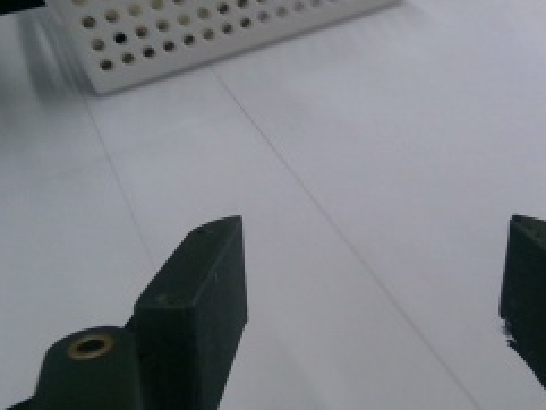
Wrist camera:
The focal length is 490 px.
Please tell me whether point (365, 1) or point (103, 304) is farther from the camera.
Answer:
Point (365, 1).
what depth is point (377, 359) at
Round it.
Answer:
21 cm.
What is the distance between point (155, 229) and point (377, 359), measured point to point? Round it.
Answer:
14 cm.
Which one's further back, point (340, 223) or point (121, 155)?
Answer:
Point (121, 155).
camera distance: point (152, 388) less than point (155, 229)? Write 1 for yes and 0 for no.
Answer:
1
I want to know how far point (340, 223) is from point (152, 388). Round it.
Answer:
20 cm.
